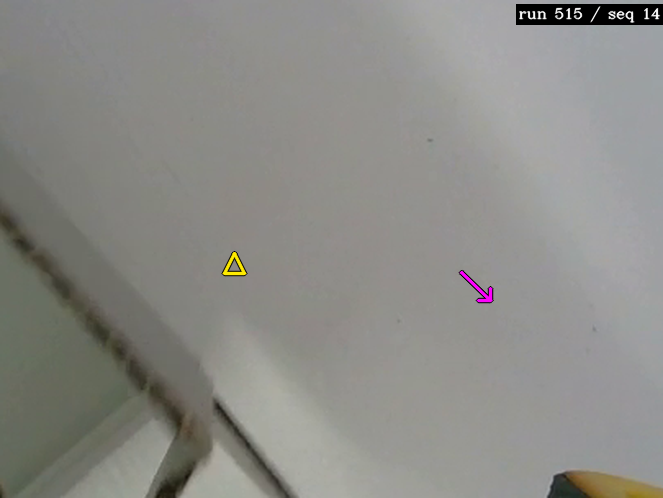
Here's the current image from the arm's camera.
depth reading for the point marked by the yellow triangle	23.2 cm
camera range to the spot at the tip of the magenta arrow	25.1 cm
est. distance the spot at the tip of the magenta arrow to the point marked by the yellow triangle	9.9 cm
